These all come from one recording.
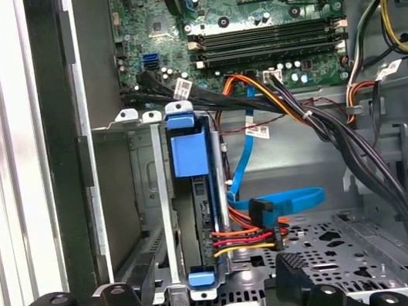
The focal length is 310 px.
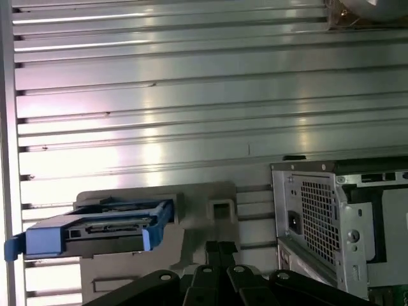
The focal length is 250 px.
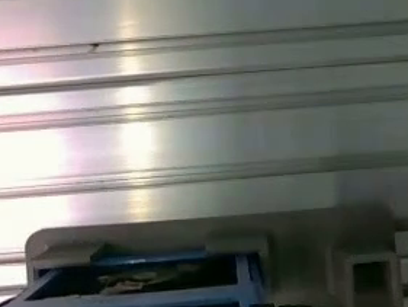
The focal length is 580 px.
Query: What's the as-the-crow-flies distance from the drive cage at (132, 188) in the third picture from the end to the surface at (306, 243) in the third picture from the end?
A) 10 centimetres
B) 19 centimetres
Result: B) 19 centimetres
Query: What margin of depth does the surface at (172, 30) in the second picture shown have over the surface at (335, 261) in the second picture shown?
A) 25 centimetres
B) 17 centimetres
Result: B) 17 centimetres
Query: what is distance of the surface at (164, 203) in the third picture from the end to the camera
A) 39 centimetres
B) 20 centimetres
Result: B) 20 centimetres
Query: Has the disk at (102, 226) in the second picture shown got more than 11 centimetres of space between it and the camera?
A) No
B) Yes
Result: B) Yes
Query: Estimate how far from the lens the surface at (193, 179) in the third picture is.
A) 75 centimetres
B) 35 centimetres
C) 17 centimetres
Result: B) 35 centimetres
